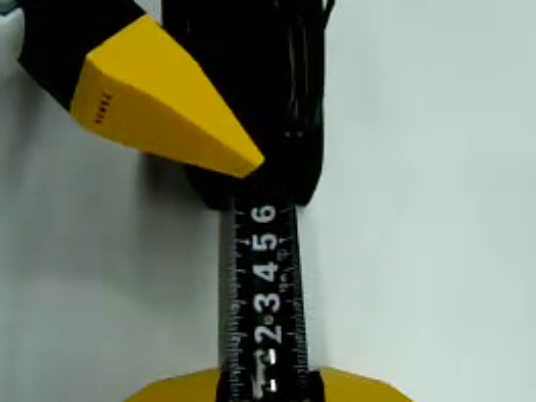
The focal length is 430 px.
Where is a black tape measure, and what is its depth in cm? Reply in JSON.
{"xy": [268, 362], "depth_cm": 10.8}
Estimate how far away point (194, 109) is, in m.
0.107
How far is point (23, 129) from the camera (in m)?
0.178
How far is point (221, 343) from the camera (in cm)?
12.8
